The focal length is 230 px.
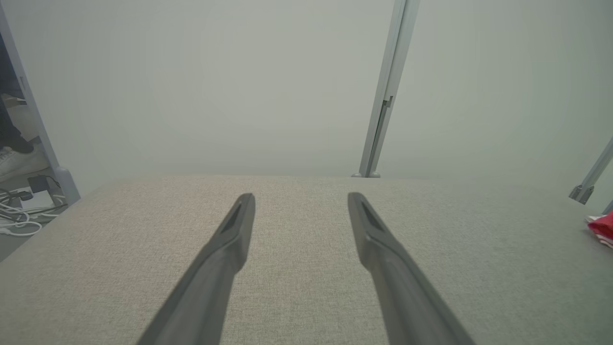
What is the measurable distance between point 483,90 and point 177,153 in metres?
1.04

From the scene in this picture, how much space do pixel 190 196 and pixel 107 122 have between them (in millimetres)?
542

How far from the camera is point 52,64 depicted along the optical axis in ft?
1.97

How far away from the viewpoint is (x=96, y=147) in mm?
719

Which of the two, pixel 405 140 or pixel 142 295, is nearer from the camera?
pixel 142 295

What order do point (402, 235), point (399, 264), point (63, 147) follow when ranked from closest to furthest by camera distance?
point (399, 264), point (402, 235), point (63, 147)

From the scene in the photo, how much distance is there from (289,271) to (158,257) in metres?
0.16

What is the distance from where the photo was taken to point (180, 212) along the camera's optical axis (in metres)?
0.35

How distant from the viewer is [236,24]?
2.021 feet

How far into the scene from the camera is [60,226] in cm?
32.3

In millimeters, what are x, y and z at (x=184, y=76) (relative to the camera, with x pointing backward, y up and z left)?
(-660, 300, 352)

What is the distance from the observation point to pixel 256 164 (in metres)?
0.80

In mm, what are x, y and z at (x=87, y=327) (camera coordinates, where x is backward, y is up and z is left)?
(-199, -134, 201)

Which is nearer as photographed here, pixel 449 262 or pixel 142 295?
pixel 142 295

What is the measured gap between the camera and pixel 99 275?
248 millimetres

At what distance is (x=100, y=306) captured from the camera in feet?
0.71

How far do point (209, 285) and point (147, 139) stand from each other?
83.3 cm

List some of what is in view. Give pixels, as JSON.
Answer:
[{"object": "white shoe", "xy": [13, 162]}]
